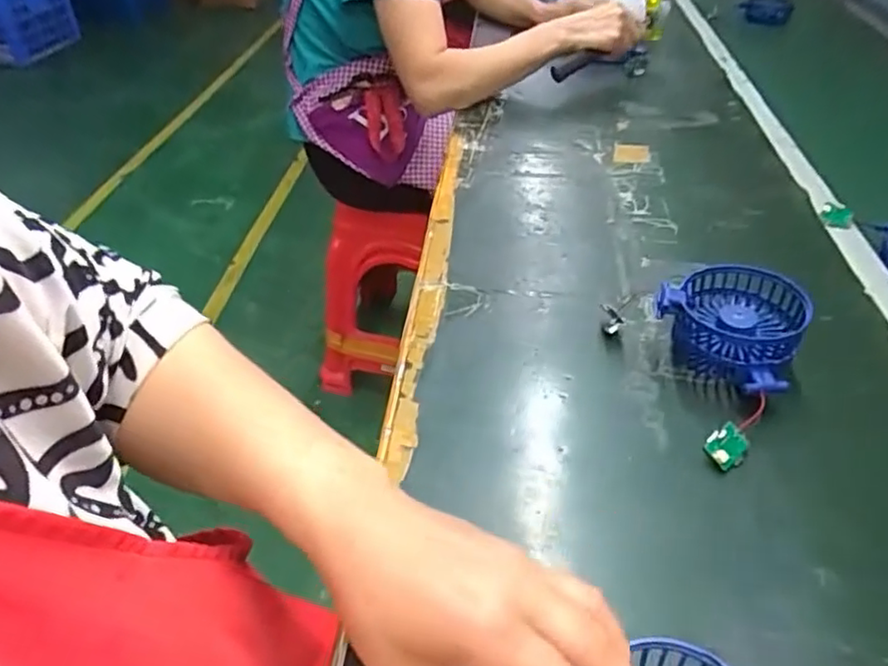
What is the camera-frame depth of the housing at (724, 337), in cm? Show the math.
Opposite edges: (655, 314), (813, 314)
Real size across the view ≈ 12.3 cm
Apparent size = 813 - 655 = 158 px
Focal length ≈ 610 px
Distance = focal length * real size / apparent size = 610 * 12.3 / 158 = 47.5 cm
